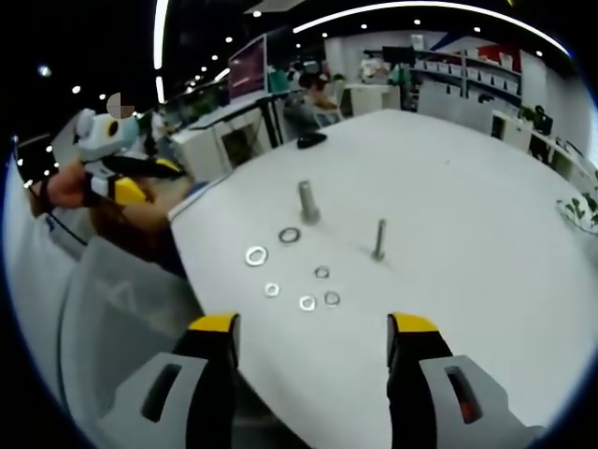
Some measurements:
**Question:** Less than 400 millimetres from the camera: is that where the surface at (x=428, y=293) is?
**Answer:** yes

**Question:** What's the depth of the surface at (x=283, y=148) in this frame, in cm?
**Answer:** 61.2 centimetres

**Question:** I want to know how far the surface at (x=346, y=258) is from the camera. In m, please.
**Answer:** 0.252 metres

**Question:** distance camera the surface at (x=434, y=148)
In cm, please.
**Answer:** 47.2 centimetres

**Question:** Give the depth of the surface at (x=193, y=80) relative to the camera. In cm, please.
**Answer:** 319.3 centimetres

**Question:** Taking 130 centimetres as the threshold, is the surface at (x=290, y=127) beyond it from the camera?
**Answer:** yes

